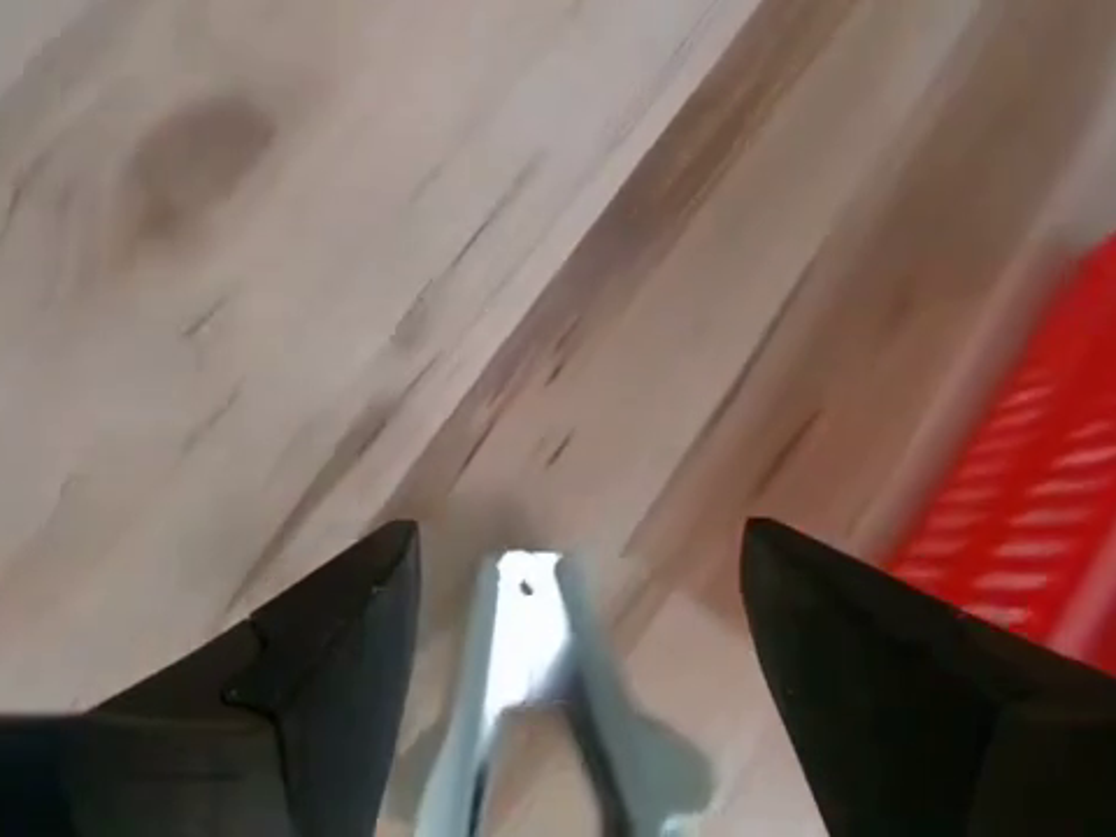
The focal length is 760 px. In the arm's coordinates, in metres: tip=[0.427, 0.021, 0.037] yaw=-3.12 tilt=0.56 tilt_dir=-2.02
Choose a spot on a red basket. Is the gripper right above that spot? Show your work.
Red basket: pixel (1077, 538)
Spot straight below the gripper: (516, 540)
Error right in the picture ≈ 0.085 m
Error up in the picture ≈ 0.000 m
Picture right, in the arm's axes = (cos(yaw), sin(yaw)) = (cos(-3.12), sin(-3.12)) = (-1.000, -0.022)
Picture up, in the arm's axes = (-sin(yaw), cos(yaw)) = (0.022, -1.000)
Move = error right × picture right + error up × picture up = 0.085 × (-1.000, -0.022) + 0.000 × (0.022, -1.000) = (-0.085, -0.002) m
New position = tip + move = (0.427, 0.021) + (-0.085, -0.002) = (0.342, 0.019) m
Distance to move = √((-0.085)² + (-0.002)²) = 0.085 m
Lined up (within 0.02 m)? 0.085 ≥ 0.02, so no
